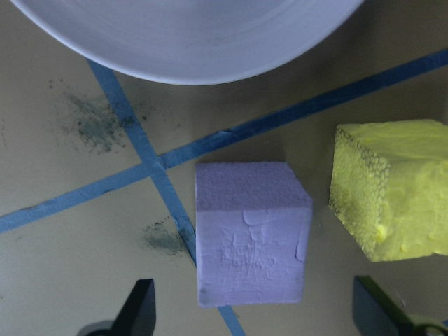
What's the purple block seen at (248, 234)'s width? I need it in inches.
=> About 2.2 in.
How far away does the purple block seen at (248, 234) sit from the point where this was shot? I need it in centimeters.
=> About 15.6 cm.
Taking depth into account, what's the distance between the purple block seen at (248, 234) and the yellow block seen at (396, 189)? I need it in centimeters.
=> About 7.4 cm.
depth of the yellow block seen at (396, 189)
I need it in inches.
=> About 6.1 in.
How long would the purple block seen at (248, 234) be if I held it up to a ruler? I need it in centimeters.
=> About 8.0 cm.
